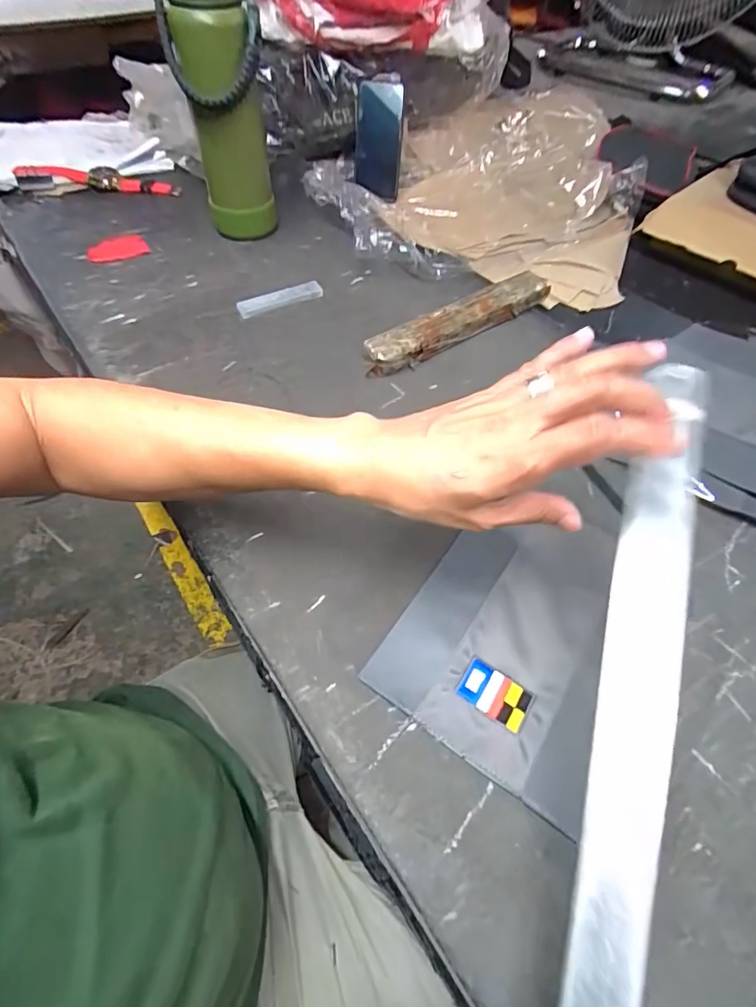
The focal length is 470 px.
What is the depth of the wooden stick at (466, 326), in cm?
57.3
